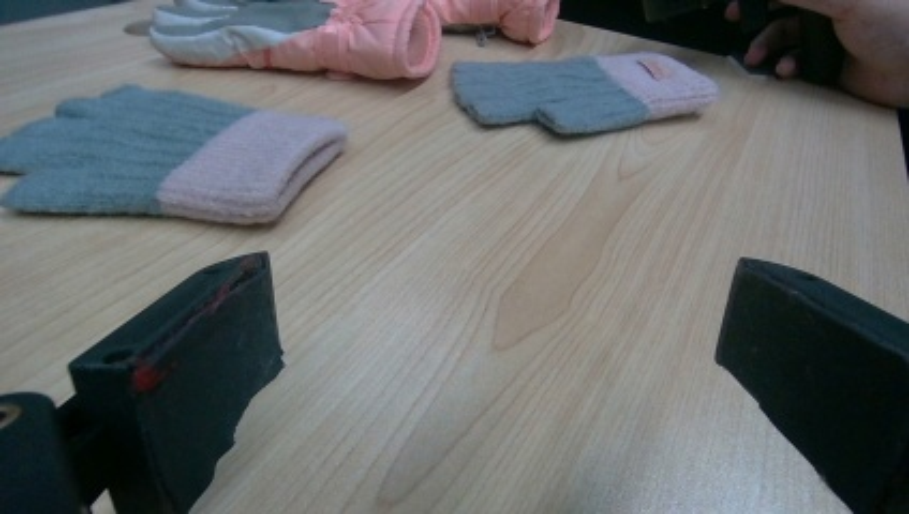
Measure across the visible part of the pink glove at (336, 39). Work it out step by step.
Actual size ~ 19.2 cm
Edge pixels: (151, 39), (438, 39)
Apparent size = 438 - 151 = 287 px
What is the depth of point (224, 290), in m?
0.07
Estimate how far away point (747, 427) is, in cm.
13.6
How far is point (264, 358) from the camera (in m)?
0.09
